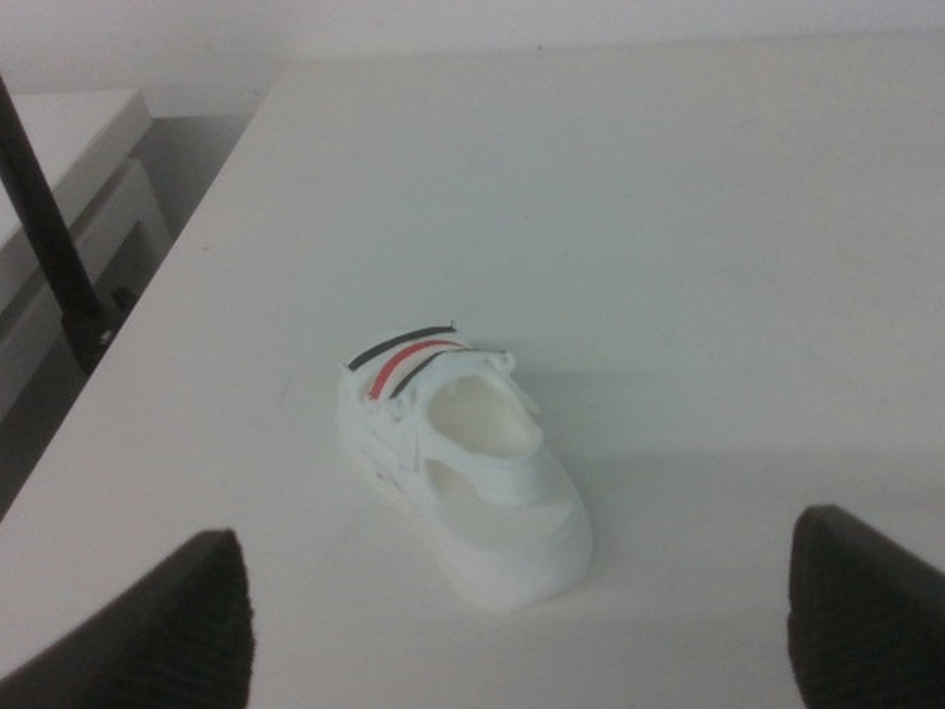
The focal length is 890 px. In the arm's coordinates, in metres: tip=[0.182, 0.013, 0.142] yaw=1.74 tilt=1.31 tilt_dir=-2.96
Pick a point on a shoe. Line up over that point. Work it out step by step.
Shoe: at (461, 479)
Where the gripper would land: below the image
Error right in the image: about -0.021 m
Error up in the image: about 0.109 m
Image right, in the arm's axes = (cos(yaw), sin(yaw)) = (cos(1.74), sin(1.74)) = (-0.168, 0.986)
Image up, in the arm's axes = (-sin(yaw), cos(yaw)) = (-0.986, -0.168)
Move = error right * image right + error up * image up = -0.021 * (-0.168, 0.986) + 0.109 * (-0.986, -0.168) = (-0.104, -0.039) m
Goal = tip + move = (0.182, 0.013) + (-0.104, -0.039) = (0.078, -0.026) m
Distance to move = sqrt((-0.104)^2 + (-0.039)^2) = 0.111 m
Lined up before moving (within 0.02 m)? 0.111 >= 0.02, so no
